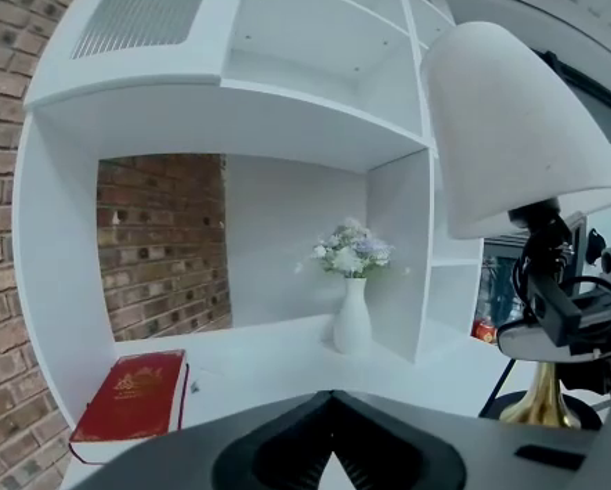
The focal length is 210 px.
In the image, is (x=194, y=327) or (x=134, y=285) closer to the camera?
(x=134, y=285)

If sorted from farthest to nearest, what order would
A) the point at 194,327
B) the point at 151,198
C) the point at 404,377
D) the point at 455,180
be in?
the point at 194,327 > the point at 151,198 > the point at 404,377 > the point at 455,180

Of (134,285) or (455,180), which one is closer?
(455,180)

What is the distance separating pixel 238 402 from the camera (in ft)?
1.020

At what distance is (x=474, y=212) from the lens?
11.7 centimetres

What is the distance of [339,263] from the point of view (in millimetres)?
460

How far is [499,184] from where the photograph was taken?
0.315ft

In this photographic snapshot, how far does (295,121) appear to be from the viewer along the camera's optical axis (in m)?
0.349

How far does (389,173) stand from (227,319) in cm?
93.5

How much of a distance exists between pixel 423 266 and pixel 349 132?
0.311 m

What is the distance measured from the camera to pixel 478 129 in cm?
10.9

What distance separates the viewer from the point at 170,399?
0.249 metres

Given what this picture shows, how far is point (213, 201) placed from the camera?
0.914 m

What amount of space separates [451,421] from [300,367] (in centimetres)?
43.5

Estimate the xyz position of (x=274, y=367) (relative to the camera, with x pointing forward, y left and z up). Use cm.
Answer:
(42.3, 7.7, -27.7)

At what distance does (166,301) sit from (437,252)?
3.101 ft

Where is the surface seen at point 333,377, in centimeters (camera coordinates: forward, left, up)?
(38.2, -5.7, -28.0)

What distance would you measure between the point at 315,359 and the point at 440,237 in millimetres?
553

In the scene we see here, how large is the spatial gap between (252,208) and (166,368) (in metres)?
0.736

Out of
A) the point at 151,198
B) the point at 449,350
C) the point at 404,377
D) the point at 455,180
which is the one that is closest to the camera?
the point at 455,180

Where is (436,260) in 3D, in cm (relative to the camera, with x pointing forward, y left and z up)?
(41.2, -29.0, -2.7)

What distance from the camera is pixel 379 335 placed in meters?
0.519

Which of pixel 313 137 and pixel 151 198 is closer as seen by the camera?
pixel 313 137
